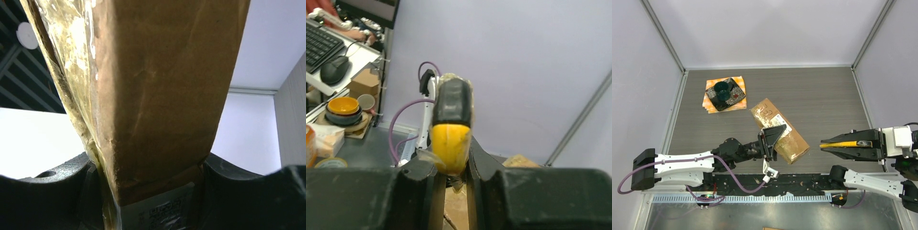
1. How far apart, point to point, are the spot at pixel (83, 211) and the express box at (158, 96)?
5.5 cm.
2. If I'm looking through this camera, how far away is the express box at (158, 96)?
6.7 cm.
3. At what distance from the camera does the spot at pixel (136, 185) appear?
7.9 cm.
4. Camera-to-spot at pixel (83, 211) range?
7.5 cm.
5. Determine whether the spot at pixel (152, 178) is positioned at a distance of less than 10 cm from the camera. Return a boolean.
True
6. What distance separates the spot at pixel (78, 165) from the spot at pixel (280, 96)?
87.1 cm.
